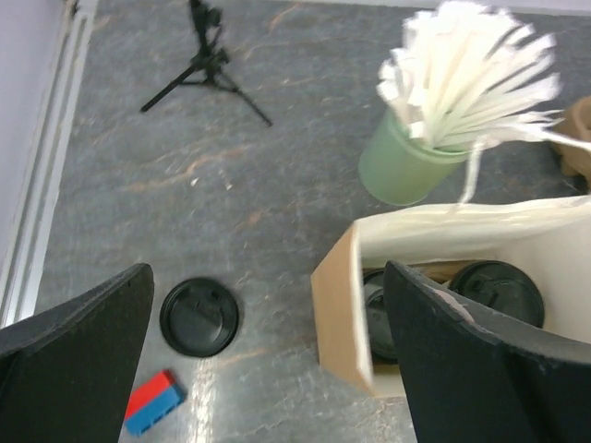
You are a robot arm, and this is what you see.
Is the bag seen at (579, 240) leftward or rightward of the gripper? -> I'd say right.
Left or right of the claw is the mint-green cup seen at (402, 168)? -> For the mint-green cup seen at (402, 168), it's right.
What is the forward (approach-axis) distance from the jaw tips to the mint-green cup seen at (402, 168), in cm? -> 25.1 cm from the fingertips.
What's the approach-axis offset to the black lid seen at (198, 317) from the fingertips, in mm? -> About 132 mm along the axis.
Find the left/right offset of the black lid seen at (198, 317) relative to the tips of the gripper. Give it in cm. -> It comes to 8.4 cm to the left.
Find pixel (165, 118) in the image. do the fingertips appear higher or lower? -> In the image, the fingertips appear lower than pixel (165, 118).
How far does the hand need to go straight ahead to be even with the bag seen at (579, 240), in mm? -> 111 mm or so.
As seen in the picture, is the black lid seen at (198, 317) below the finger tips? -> Yes.
